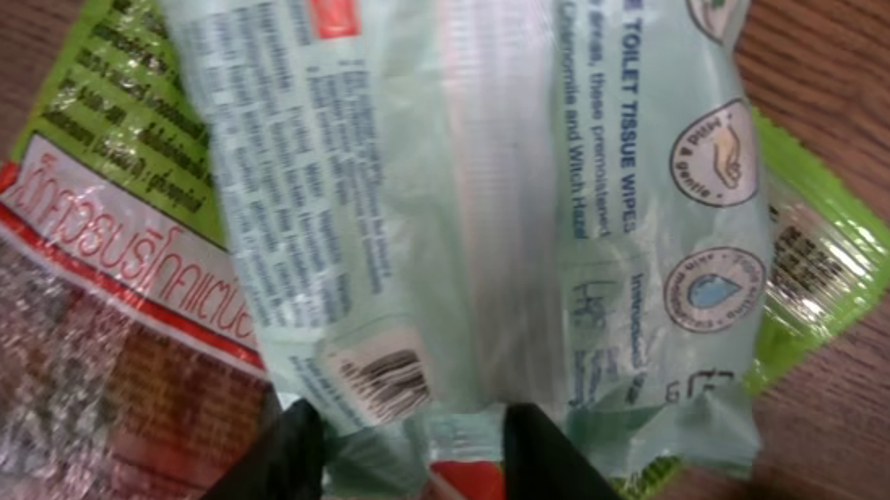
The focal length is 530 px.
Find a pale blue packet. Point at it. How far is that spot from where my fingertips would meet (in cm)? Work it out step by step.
Where the fingertips would meet: at (409, 426), depth ≈ 9.5 cm
Pale blue packet: at (470, 101), depth ≈ 6.7 cm
Forward = object depth − fingertip depth = 6.7 − 9.5 = -2.8 cm
Right of the fingertips ≈ 0.8 cm
Down from the fingertips ≈ -5.1 cm
Straight-line distance = √(forward² + right² + down²) = √((-2.8)² + 0.8² + (-5.1)²) = 5.9 cm
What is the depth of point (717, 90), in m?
0.066
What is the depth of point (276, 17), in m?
0.064
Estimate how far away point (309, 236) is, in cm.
7.4
